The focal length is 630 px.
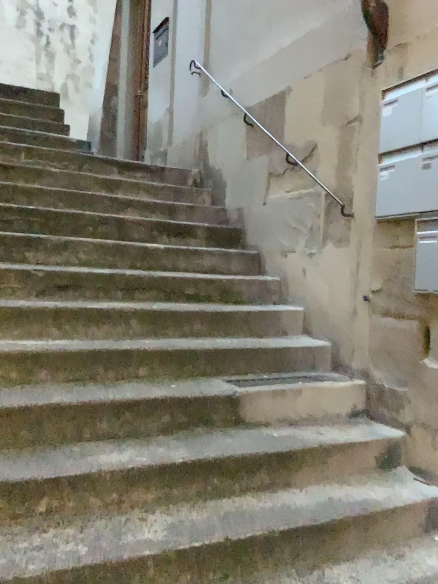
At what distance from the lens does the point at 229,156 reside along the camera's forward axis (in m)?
4.69

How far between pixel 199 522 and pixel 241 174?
2.88m

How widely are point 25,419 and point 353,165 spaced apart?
200 cm

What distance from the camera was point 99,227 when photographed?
13.1 ft

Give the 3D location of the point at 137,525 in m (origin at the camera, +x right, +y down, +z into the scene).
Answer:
(-0.26, 0.75, 2.05)

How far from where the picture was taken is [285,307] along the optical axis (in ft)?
11.9

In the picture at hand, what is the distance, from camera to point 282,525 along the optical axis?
7.17ft

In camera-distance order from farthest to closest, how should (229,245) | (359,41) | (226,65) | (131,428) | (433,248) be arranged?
(226,65) → (229,245) → (359,41) → (433,248) → (131,428)

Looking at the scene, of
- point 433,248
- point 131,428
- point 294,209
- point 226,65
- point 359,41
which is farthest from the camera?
point 226,65

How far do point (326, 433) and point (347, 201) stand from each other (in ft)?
4.10

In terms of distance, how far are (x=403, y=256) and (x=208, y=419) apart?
114 centimetres

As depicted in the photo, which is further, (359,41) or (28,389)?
(359,41)

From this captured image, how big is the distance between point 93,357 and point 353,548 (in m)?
1.32

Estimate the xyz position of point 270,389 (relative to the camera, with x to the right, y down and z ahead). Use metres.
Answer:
(0.23, 0.44, 2.81)

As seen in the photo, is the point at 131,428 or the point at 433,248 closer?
the point at 131,428

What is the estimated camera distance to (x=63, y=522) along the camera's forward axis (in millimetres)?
2019

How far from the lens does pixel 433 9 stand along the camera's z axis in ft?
8.82

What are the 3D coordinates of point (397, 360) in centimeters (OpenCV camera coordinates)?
(82, 31, 289)

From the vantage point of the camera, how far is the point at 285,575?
2.08 m

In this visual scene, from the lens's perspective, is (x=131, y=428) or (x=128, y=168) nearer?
(x=131, y=428)

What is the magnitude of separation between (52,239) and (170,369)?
4.36 ft

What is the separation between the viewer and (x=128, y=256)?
3.74 meters

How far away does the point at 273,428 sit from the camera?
2733 millimetres
